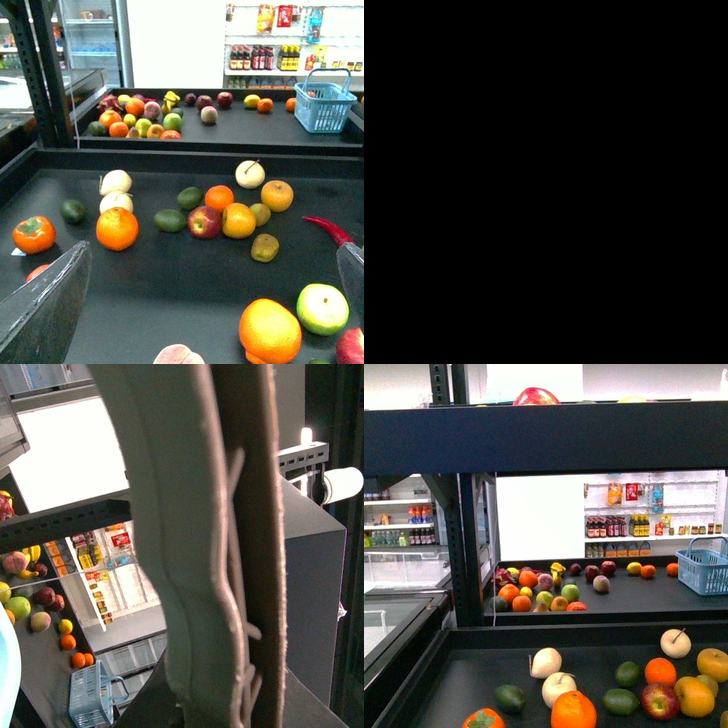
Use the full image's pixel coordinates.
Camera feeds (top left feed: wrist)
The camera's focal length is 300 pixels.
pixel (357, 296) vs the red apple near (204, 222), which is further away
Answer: the red apple near (204, 222)
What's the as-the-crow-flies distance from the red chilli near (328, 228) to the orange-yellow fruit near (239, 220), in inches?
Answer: roughly 9.1 in
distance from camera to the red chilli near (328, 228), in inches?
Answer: roughly 29.2 in
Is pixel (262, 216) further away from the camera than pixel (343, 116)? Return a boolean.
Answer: false
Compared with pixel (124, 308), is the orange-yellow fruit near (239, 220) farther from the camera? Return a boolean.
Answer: true
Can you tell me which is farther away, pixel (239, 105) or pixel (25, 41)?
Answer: pixel (239, 105)
